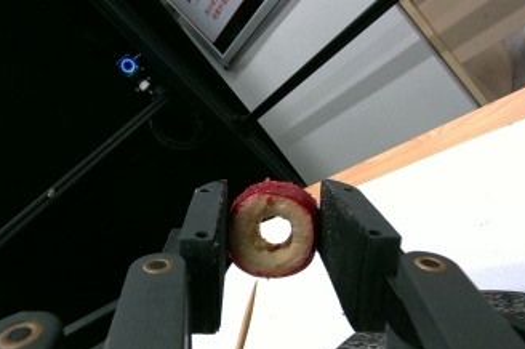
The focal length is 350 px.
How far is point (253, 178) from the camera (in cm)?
167.2
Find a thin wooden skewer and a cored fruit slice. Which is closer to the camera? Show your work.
Thin wooden skewer: pixel (252, 300), depth ≈ 43.6 cm
Cored fruit slice: pixel (269, 199), depth ≈ 10.6 cm
Compare the depths: 10.6 < 43.6
Closer to the camera: cored fruit slice
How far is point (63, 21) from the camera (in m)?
1.361
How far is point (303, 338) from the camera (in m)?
0.305
